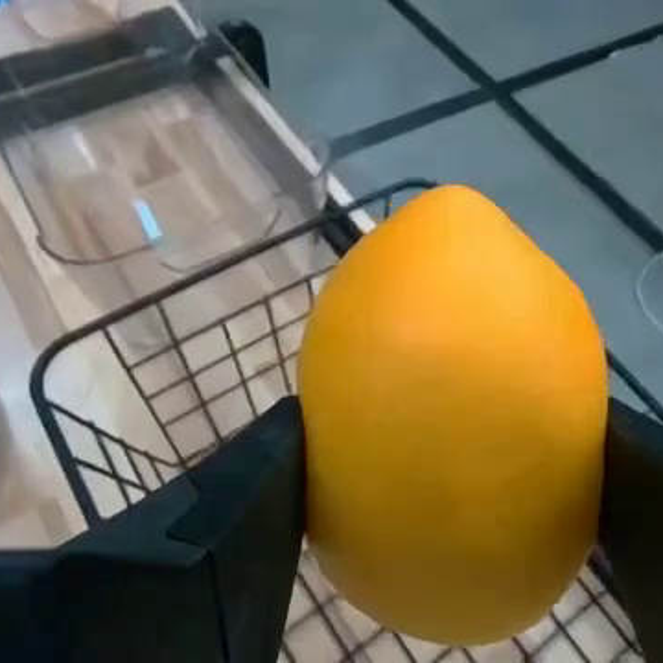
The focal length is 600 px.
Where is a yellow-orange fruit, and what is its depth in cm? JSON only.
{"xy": [452, 398], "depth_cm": 8.3}
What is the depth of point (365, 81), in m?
1.827
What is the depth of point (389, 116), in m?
1.748
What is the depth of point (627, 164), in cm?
175.1
